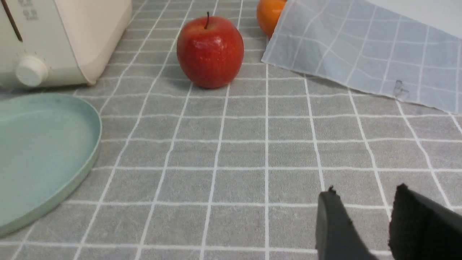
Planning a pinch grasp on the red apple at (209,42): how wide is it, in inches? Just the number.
3
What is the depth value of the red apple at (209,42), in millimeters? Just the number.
366
